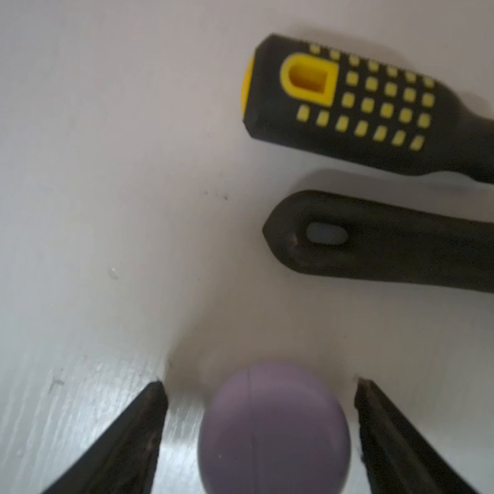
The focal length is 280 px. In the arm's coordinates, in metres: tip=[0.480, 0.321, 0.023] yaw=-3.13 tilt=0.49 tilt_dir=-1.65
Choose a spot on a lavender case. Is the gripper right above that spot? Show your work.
Lavender case: at (273, 427)
Spot straight below the gripper: (257, 397)
Gap right in the image ≈ 0.004 m
Gap up in the image ≈ -0.003 m
Image right, in the arm's axes = (cos(yaw), sin(yaw)) = (cos(-3.13), sin(-3.13)) = (-1.000, -0.012)
Image up, in the arm's axes = (-sin(yaw), cos(yaw)) = (0.012, -1.000)
Move = gap right × image right + gap up × image up = 0.004 × (-1.000, -0.012) + (-0.003) × (0.012, -1.000) = (-0.004, 0.003) m
New position = tip + move = (0.480, 0.321) + (-0.004, 0.003) = (0.476, 0.324) m
Length of the move = √((-0.004)² + 0.003²) = 0.005 m
Lined up (within 0.02 m)? 0.005 < 0.02, so yes
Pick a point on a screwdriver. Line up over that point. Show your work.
Screwdriver: at (386, 111)
Spot straight below the gripper: (257, 397)
Gap right in the image ≈ 0.034 m
Gap up in the image ≈ 0.083 m
Image right, in the arm's axes = (cos(yaw), sin(yaw)) = (cos(-3.13), sin(-3.13)) = (-1.000, -0.012)
Image up, in the arm's axes = (-sin(yaw), cos(yaw)) = (0.012, -1.000)
Move = gap right × image right + gap up × image up = 0.034 × (-1.000, -0.012) + 0.083 × (0.012, -1.000) = (-0.033, -0.083) m
New position = tip + move = (0.480, 0.321) + (-0.033, -0.083) = (0.447, 0.238) m
Length of the move = √((-0.033)² + (-0.083)²) = 0.089 m
Lined up before moving (within 0.02 m)? 0.089 ≥ 0.02, so no
